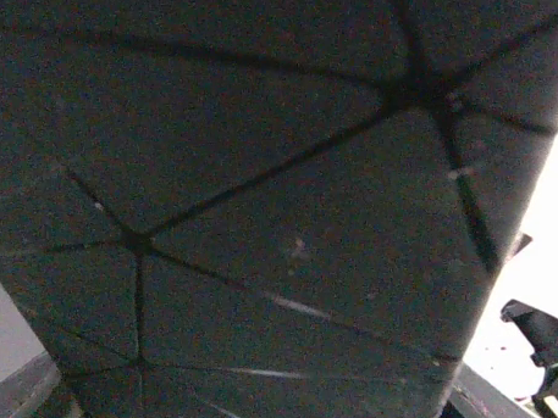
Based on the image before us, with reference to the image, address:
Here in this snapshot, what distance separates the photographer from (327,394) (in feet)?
0.228

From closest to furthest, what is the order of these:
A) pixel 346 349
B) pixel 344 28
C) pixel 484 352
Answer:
pixel 344 28
pixel 346 349
pixel 484 352

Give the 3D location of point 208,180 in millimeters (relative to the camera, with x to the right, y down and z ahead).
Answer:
(-7, -3, 48)

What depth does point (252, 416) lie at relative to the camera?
7.6 cm

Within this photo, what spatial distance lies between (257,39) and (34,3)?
0.063 feet

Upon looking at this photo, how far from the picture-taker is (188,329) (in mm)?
63

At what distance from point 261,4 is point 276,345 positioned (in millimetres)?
43

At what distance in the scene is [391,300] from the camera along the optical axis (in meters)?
0.056

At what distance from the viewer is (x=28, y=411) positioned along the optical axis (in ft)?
0.199

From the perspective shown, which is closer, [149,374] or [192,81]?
[192,81]

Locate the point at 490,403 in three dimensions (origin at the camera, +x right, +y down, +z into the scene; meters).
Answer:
(0.027, 0.025, 0.065)

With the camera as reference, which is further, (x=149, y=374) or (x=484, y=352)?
(x=484, y=352)

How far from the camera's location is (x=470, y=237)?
50mm

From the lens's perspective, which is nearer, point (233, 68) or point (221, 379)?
point (233, 68)

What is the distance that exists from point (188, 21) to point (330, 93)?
0.044 feet

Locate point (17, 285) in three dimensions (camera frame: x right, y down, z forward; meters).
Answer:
(-0.034, 0.010, 0.061)

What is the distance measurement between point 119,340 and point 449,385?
45 millimetres

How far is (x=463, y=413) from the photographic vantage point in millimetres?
64

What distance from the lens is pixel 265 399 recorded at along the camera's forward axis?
0.072 m

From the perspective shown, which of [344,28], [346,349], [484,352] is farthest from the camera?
[484,352]

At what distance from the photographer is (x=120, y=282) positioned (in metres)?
0.058

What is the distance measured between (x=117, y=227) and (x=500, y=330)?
1.601ft

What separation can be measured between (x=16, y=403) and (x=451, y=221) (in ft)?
0.190
